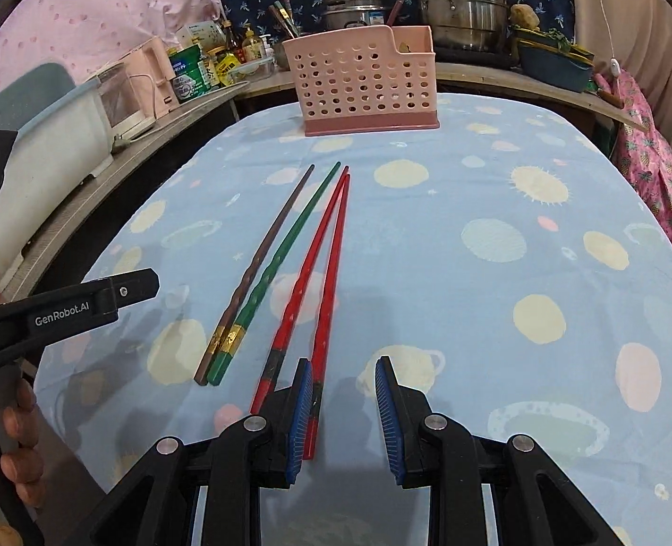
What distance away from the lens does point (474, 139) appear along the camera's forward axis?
30.0cm

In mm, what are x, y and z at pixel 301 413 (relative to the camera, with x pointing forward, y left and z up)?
(88, 12, -46)

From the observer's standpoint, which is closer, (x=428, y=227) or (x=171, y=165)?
(x=428, y=227)

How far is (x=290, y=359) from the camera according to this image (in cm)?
15.5

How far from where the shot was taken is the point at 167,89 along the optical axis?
0.601 metres

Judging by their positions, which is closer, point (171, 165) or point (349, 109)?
point (349, 109)

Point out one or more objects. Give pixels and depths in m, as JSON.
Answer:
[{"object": "pink perforated utensil holder", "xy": [364, 80], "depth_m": 0.304}]

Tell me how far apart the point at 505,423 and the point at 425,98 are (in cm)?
35.9

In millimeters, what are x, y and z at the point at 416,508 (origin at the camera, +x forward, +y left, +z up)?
(91, -34, -100)

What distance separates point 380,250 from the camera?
19.8 cm

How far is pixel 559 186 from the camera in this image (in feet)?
0.711

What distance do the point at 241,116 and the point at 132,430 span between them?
0.786 meters

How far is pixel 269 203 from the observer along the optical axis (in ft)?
0.876

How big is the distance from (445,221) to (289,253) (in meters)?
0.119

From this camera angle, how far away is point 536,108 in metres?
0.399

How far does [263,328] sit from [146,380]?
9.5 centimetres

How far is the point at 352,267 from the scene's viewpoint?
7.58 inches

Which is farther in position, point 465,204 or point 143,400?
point 465,204
